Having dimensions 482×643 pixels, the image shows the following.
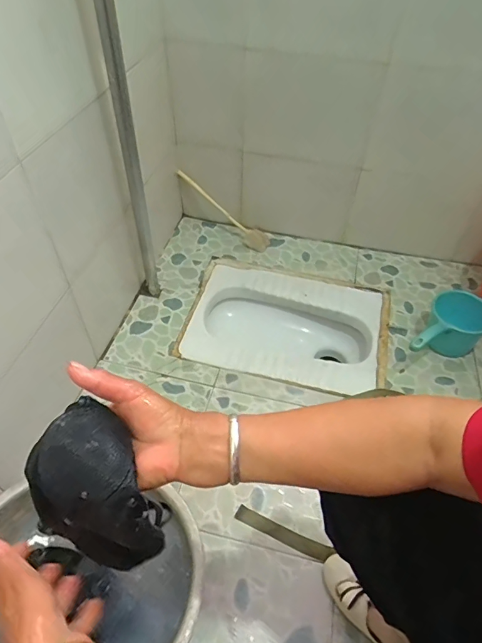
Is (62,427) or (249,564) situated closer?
(62,427)

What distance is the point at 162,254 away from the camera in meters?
1.262

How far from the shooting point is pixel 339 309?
114.1 centimetres

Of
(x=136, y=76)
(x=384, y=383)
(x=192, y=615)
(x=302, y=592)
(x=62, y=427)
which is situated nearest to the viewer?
(x=62, y=427)

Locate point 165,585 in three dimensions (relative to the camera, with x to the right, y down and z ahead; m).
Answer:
(-0.113, 0.395, 0.622)

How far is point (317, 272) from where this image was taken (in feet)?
4.036

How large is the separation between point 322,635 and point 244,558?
0.161m

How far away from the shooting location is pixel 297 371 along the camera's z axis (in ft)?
3.329

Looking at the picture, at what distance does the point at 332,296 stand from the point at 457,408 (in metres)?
0.852

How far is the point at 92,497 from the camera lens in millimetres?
311

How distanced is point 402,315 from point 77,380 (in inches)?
37.38

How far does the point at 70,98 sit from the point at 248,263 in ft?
2.188

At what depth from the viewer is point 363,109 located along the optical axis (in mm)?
1041

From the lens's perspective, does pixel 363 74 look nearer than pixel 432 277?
Yes

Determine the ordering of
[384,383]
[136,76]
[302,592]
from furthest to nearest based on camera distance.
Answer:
1. [136,76]
2. [384,383]
3. [302,592]

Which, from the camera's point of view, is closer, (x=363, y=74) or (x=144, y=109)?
(x=363, y=74)

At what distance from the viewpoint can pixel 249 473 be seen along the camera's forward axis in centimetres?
33.4

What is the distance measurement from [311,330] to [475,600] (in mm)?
892

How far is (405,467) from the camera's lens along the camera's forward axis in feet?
1.058

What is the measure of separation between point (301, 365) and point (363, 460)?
2.273ft

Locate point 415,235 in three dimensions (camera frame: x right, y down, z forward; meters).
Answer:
(0.592, -0.291, 1.405)

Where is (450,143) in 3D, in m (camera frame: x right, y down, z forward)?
(0.463, -0.393, 0.919)

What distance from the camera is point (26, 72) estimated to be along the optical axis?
0.596m
